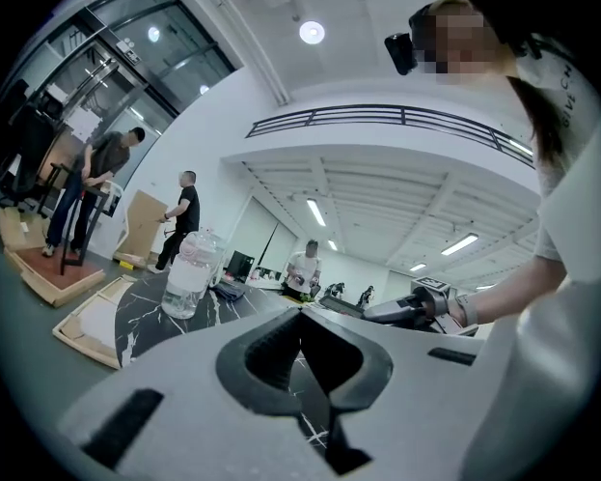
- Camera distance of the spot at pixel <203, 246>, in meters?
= 0.255
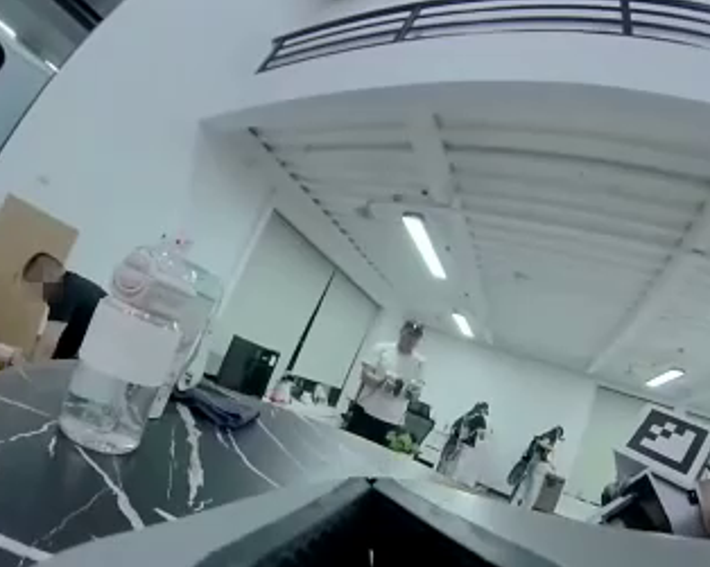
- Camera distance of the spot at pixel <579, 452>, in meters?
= 4.424
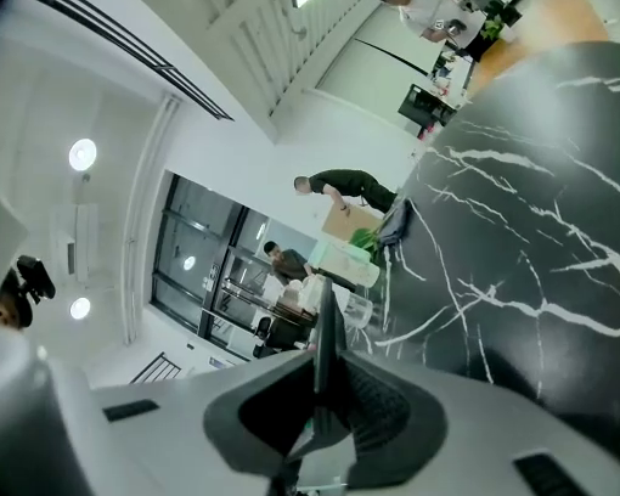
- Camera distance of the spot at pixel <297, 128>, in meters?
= 2.823
